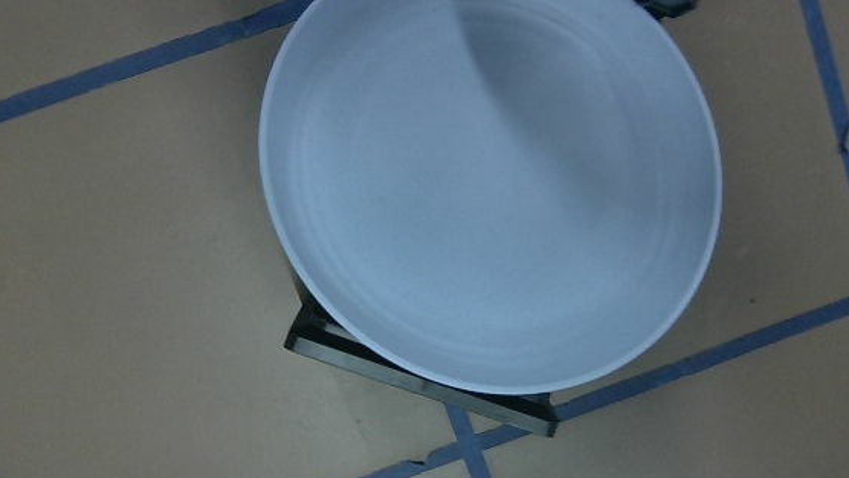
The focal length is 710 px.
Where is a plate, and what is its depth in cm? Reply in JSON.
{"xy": [490, 161], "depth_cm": 33.5}
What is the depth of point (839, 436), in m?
0.38
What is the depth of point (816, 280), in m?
0.37
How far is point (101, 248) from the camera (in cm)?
33.4
